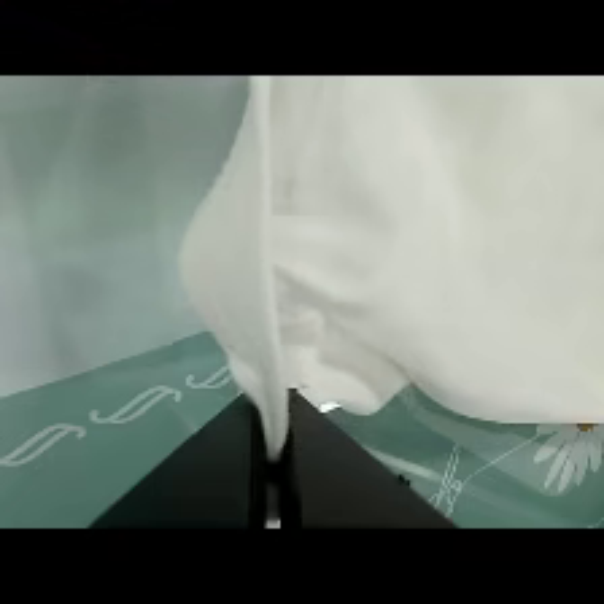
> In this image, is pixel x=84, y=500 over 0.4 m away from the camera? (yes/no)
No
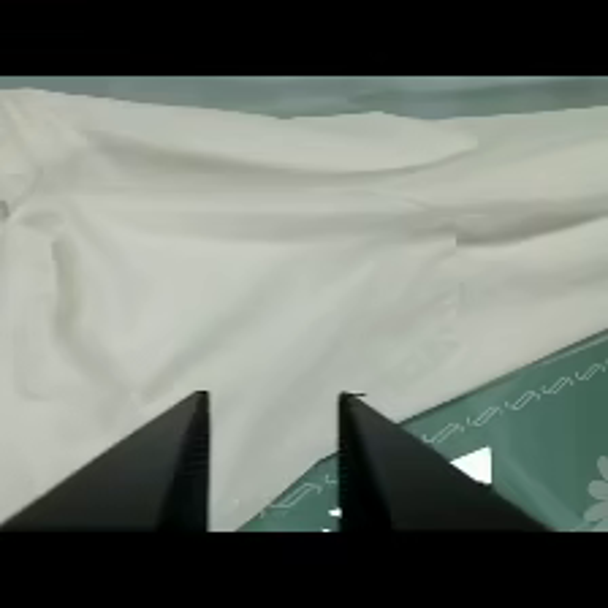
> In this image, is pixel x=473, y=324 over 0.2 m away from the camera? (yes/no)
Yes
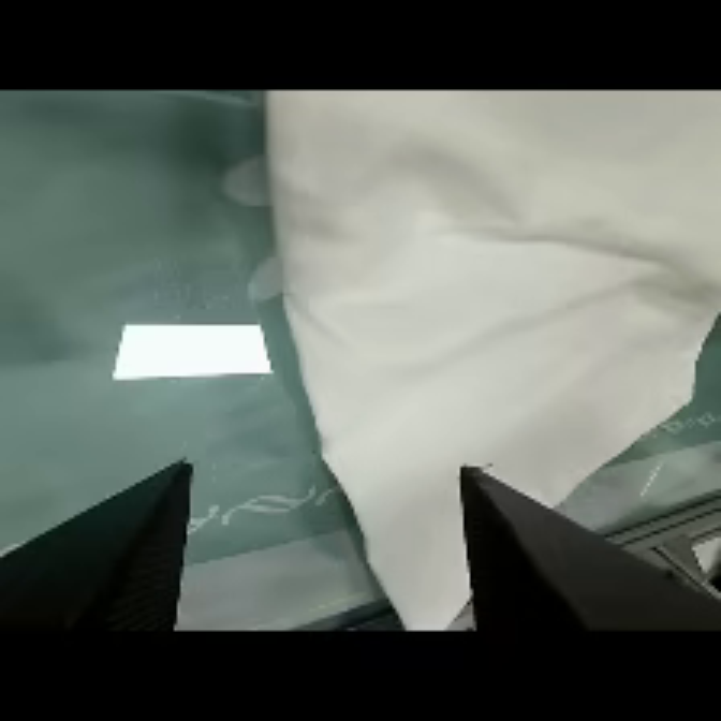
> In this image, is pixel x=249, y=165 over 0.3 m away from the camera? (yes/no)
No
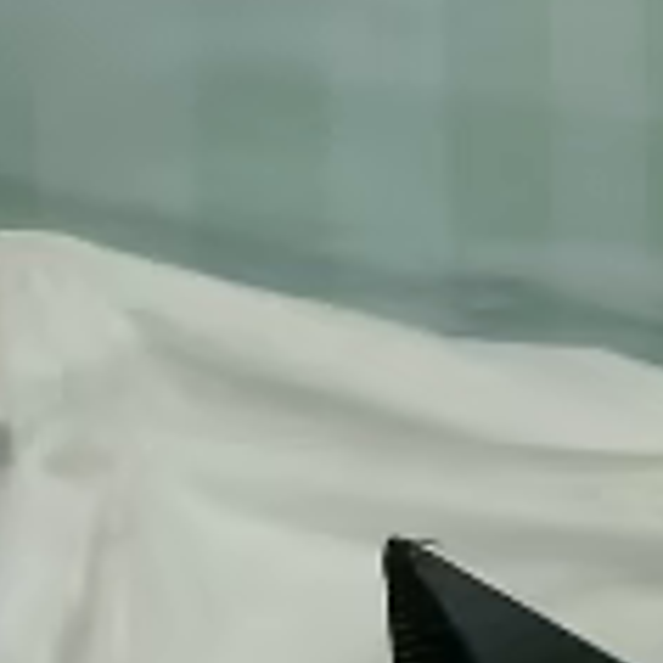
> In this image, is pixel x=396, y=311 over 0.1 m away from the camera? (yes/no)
Yes
